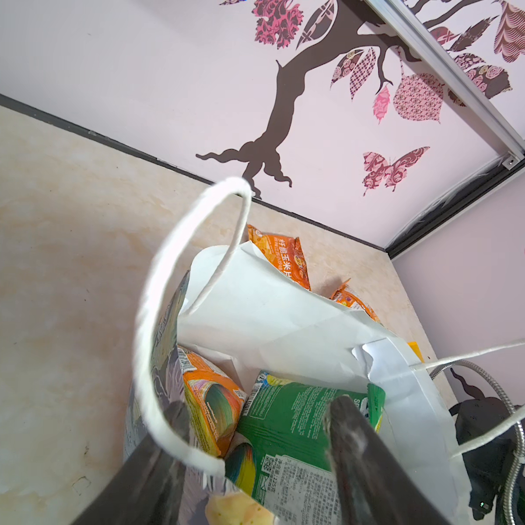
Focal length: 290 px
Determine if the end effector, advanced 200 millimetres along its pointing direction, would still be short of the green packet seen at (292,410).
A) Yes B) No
B

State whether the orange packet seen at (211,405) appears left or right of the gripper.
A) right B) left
B

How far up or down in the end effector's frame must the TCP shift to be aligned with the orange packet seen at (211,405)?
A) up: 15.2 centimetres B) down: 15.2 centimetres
B

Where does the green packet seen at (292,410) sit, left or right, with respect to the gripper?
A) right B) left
A

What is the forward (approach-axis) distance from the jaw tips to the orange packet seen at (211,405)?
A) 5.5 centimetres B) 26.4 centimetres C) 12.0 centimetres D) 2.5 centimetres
C

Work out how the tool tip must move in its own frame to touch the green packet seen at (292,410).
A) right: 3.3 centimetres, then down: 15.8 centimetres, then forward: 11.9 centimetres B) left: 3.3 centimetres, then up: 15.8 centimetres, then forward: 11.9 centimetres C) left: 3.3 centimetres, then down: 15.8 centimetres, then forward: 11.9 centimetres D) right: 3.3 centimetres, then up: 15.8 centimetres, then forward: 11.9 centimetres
A

